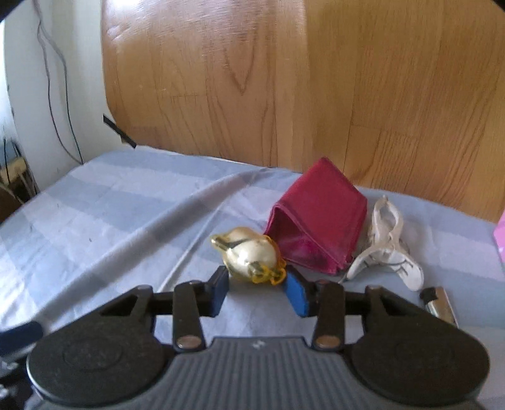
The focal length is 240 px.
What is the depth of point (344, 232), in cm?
16.9
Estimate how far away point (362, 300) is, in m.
0.082
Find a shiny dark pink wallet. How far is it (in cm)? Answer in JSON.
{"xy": [316, 221], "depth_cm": 16.1}
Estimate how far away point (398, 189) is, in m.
0.262
